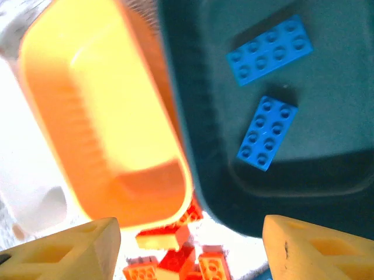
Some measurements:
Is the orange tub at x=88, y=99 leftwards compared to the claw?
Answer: yes
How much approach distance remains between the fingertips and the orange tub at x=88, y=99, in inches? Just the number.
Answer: 9.0
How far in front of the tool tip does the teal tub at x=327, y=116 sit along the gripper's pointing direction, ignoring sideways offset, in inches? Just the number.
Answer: 4.8
